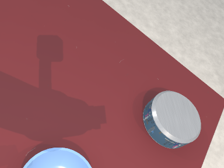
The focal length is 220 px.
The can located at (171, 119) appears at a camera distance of 310 mm.
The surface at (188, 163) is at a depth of 323 mm.
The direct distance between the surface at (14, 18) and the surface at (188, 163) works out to 354 mm.
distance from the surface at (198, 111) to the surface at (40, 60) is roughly 281 mm
